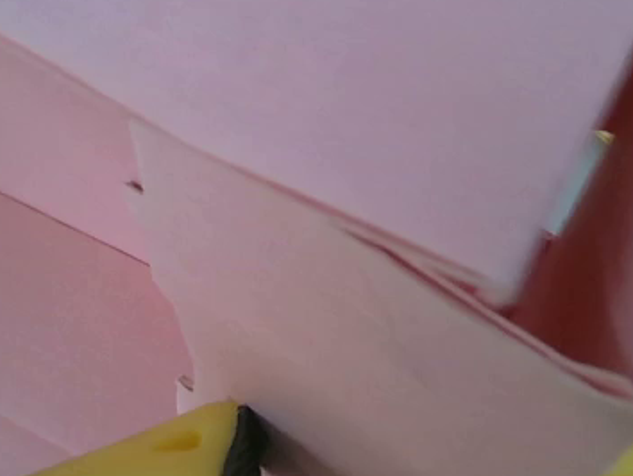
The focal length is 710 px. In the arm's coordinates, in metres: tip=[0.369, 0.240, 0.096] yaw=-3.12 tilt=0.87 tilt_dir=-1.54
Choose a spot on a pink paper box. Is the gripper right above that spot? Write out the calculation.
Pink paper box: at (177, 43)
Spot straight below the gripper: (376, 441)
Gap right in the picture ≈ -0.017 m
Gap up in the picture ≈ 0.031 m
Picture right, in the arm's axes = (cos(yaw), sin(yaw)) = (cos(-3.12), sin(-3.12)) = (-1.000, -0.022)
Picture up, in the arm's axes = (-sin(yaw), cos(yaw)) = (0.022, -1.000)
Move = gap right * picture right + gap up * picture up = -0.017 * (-1.000, -0.022) + 0.031 * (0.022, -1.000) = (0.018, -0.031) m
Target = tip + move = (0.369, 0.240) + (0.018, -0.031) = (0.387, 0.209) m
Distance to move = sqrt(0.018^2 + (-0.031)^2) = 0.036 m
Lined up (within 0.02 m)? 0.036 >= 0.02, so no
